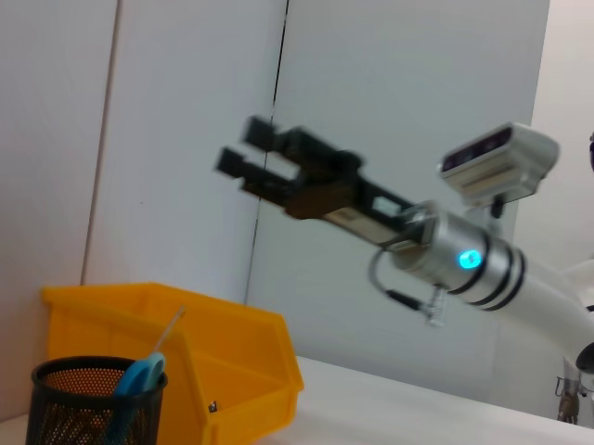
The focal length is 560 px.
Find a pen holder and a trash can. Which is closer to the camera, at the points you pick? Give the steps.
Pen holder: at (84, 409), depth ≈ 32.5 cm
Trash can: at (223, 372), depth ≈ 58.0 cm
Comparison: 32.5 < 58.0
Closer: pen holder
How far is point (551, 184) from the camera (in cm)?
249.6
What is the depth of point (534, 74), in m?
0.807
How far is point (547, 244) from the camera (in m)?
2.493
